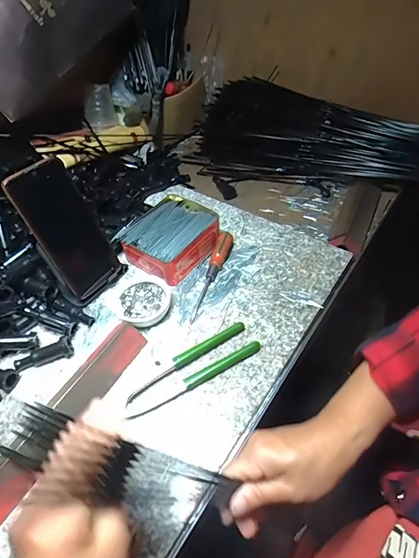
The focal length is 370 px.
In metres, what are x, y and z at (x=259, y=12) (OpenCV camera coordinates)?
(0.092, -0.489, 0.687)

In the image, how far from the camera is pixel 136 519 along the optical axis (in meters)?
0.341

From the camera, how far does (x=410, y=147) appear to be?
0.631 metres

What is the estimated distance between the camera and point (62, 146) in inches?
24.96

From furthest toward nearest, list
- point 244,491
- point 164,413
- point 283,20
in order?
1. point 283,20
2. point 164,413
3. point 244,491

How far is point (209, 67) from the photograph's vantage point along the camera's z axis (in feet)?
2.731

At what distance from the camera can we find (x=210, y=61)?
0.829m

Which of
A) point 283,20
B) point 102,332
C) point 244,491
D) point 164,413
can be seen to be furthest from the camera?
point 283,20

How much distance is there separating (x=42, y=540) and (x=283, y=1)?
0.762 metres

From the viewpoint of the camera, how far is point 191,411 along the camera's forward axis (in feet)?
1.335

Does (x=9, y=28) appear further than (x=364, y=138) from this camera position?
No

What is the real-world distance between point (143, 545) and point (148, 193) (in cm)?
51.5

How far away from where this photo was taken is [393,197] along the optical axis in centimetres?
66.4

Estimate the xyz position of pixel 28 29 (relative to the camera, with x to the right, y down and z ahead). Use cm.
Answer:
(-25.3, -34.9, 52.4)

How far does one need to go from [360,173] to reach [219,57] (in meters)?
0.433

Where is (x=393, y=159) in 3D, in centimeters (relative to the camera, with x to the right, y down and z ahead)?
(31.5, -20.4, 64.2)

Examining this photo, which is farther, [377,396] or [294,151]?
[294,151]

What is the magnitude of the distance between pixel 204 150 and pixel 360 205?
0.331m

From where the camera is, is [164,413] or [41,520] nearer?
[41,520]

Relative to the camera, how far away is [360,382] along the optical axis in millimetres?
362

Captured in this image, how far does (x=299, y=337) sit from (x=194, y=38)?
711 millimetres

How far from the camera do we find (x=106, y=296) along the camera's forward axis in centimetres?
52.3

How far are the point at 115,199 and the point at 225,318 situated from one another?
0.268 meters
